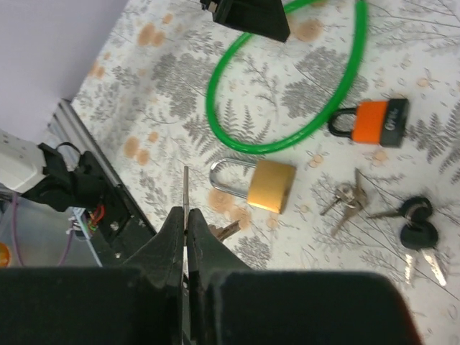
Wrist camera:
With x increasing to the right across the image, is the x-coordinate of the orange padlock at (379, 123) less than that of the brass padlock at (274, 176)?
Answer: No
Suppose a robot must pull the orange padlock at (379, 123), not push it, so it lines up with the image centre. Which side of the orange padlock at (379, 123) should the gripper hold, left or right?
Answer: Left
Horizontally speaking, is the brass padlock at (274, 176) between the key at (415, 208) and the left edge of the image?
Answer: Yes
